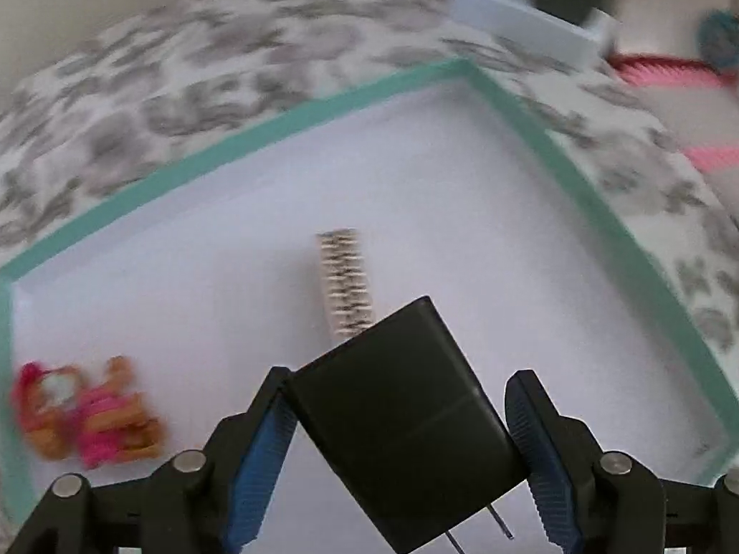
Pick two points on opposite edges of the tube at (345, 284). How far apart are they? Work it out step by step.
True size: about 1.8 cm
Edge pixels: (321, 289), (368, 280)
Size in the image = sqrt((368 - 321)^2 + (289 - 280)^2) = 48 px
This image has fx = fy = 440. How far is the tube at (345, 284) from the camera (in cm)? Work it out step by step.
Depth = focal length * true size / size in the image = 440 * 1.8 / 48 = 16.5 cm
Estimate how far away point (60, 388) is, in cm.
13.8
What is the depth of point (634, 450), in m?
0.150
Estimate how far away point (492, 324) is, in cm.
18.0
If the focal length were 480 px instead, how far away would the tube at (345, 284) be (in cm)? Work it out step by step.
Depth = focal length * true size / size in the image = 480 * 1.8 / 48 = 18.0 cm
